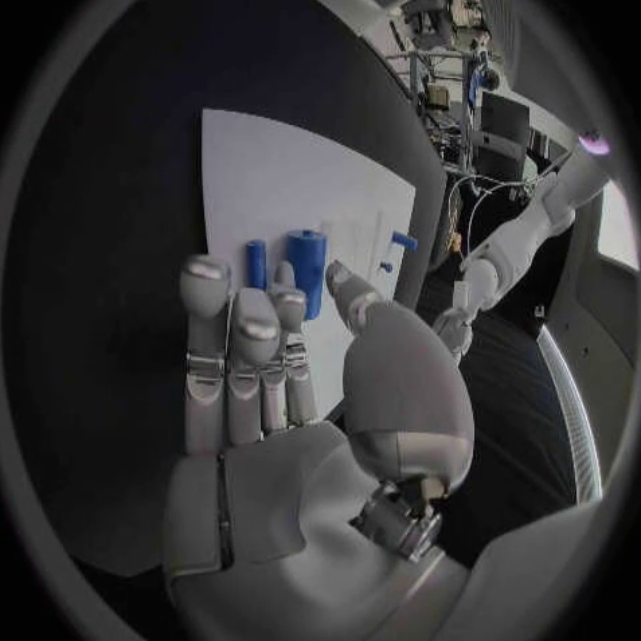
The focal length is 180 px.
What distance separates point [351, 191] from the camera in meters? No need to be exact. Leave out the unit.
0.18
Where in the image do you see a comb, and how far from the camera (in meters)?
comb not visible
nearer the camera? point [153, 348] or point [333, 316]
point [153, 348]
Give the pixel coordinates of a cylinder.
[307, 272]
